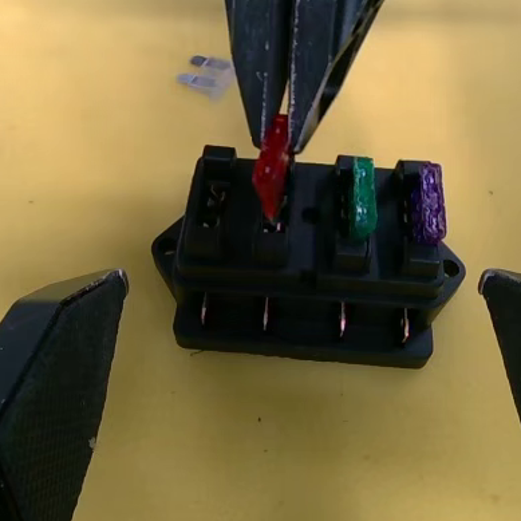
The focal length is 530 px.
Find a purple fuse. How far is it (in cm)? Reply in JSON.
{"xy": [425, 202], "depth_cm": 11.3}
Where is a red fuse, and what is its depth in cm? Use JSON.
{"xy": [271, 177], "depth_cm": 10.5}
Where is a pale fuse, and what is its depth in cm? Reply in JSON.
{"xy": [201, 78], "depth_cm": 18.7}
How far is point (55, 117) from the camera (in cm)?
17.9
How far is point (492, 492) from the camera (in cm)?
11.1
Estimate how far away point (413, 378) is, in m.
0.13
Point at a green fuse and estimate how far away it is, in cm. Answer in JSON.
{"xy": [359, 193], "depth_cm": 11.2}
